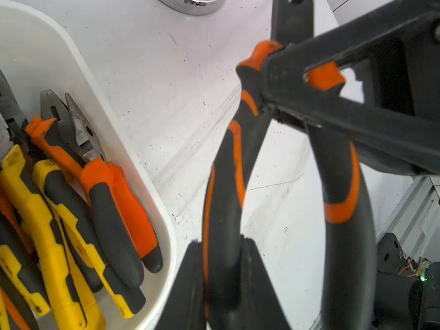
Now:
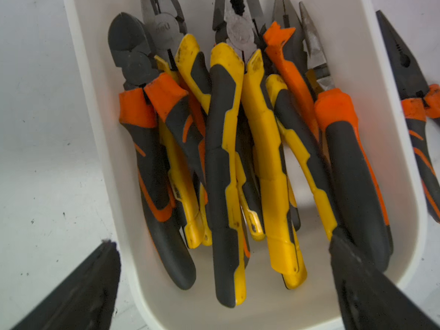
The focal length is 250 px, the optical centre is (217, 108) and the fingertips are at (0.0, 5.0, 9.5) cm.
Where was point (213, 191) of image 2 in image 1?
out of view
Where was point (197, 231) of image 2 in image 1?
out of view
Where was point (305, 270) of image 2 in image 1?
[102, 320]
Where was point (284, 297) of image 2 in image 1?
out of view
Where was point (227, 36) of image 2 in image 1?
out of view
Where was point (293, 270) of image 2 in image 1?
[78, 326]
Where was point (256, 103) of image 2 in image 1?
[18, 192]
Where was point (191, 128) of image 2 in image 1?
out of view
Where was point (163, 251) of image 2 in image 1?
out of view
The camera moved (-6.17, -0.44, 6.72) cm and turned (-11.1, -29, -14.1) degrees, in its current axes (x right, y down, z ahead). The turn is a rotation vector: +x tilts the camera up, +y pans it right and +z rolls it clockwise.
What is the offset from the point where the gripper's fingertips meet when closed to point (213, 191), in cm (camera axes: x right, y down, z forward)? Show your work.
In image 1: out of view, so can't triangulate
Depth by eye ≈ 12.5 cm
Right of the camera ≈ -0.2 cm
Down from the camera ≈ 3.9 cm
From the fingertips = (right, down, depth) − fingertips = (-0.2, 3.9, 12.5) − (0.0, 5.0, 9.5) = (-0.2, -1.1, 3.0) cm
Between the fingers? no
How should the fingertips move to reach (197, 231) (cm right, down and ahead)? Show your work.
In image 1: out of view, so can't triangulate
Depth by eye ≈ 16.1 cm
Right of the camera ≈ -1.3 cm
Down from the camera ≈ 7.4 cm
From the fingertips = (right, down, depth) − fingertips = (-1.3, 7.4, 16.1) − (0.0, 5.0, 9.5) = (-1.3, 2.4, 6.6) cm
Between the fingers? no
